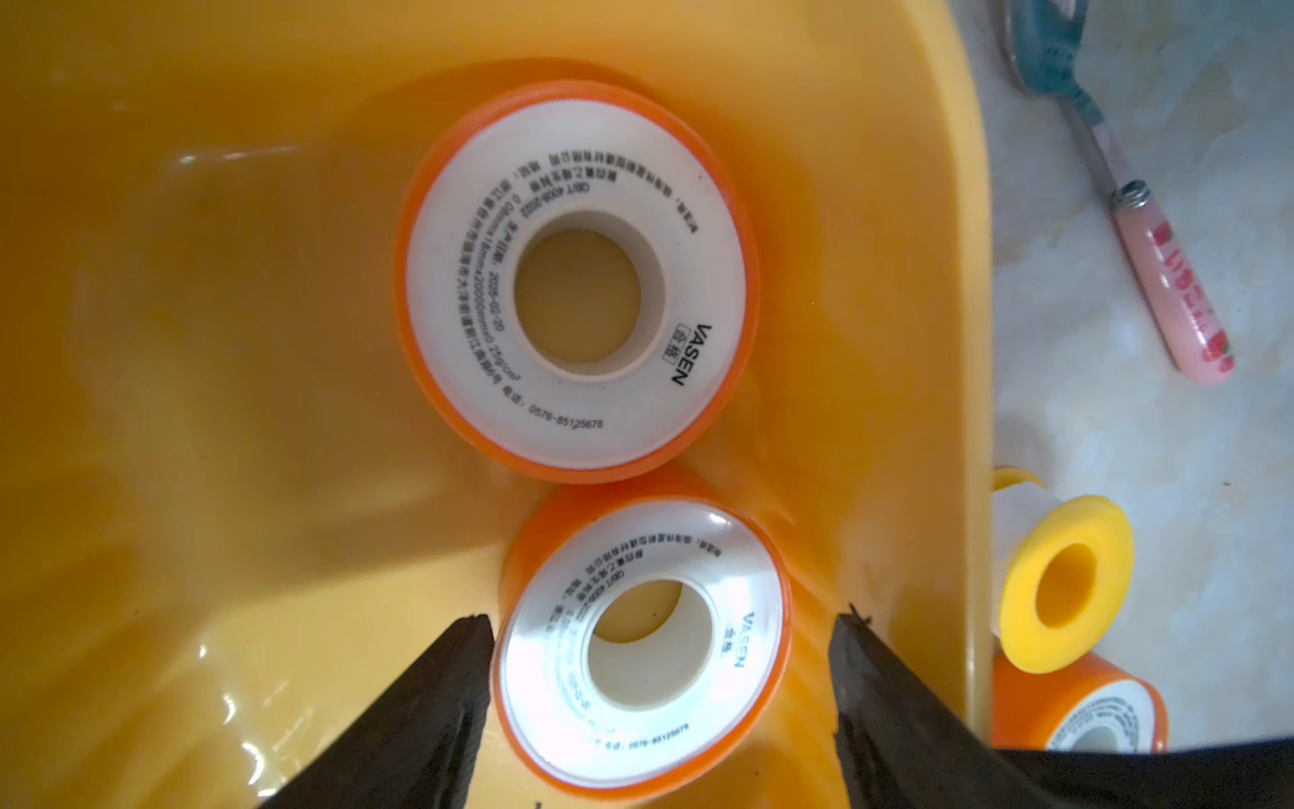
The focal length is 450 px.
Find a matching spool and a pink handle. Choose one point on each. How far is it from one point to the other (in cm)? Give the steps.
Matching spool: pixel (1062, 546), depth: about 14.3 cm
Pink handle: pixel (1143, 237), depth: about 15.1 cm
Gap in the image plane: about 10.0 cm
Depth gap = 15.1 - 14.3 = 0.8 cm
Straight-line distance = sqrt(gap in the image plane^2 + depth gap^2) = sqrt(10.0^2 + 0.8^2) = 10.0 cm
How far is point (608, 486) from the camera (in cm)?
10.6
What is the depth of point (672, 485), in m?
0.107
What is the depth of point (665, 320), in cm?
9.6
